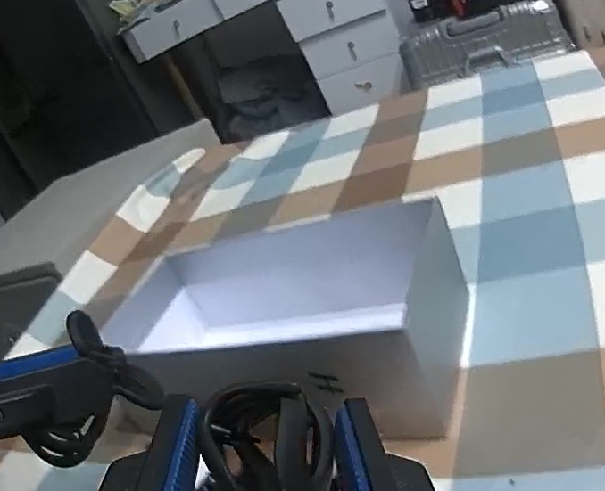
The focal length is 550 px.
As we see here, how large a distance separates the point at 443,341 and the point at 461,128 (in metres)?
0.309

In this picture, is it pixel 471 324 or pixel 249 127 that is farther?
pixel 249 127

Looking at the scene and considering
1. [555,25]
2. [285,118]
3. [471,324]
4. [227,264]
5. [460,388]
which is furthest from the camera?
[285,118]

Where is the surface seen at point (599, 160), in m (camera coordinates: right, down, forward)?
(0.207, -0.061, 0.342)

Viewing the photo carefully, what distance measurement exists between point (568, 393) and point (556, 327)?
0.043 m

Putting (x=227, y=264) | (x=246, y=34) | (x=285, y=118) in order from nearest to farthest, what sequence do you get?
(x=227, y=264) < (x=285, y=118) < (x=246, y=34)

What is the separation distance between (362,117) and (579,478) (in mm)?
518

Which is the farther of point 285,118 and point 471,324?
point 285,118

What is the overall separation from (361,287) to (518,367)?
0.105m

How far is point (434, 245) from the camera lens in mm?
238

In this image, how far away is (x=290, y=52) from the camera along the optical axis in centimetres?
219.7

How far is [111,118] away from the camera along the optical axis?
212.7 centimetres

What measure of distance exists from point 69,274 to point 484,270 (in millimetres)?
424

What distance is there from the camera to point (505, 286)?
0.283m

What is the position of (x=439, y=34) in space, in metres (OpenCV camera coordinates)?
(0.379, -0.579, 1.399)

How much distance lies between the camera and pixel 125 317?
30.8 cm

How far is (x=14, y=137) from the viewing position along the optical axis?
96.09 inches

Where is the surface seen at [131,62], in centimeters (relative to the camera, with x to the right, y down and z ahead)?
(-66.6, -73.0, 202.0)

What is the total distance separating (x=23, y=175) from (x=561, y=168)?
9.057 ft

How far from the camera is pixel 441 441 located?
0.713ft

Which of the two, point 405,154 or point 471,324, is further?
point 405,154

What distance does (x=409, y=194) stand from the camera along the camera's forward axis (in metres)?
0.422

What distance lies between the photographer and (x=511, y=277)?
0.287m
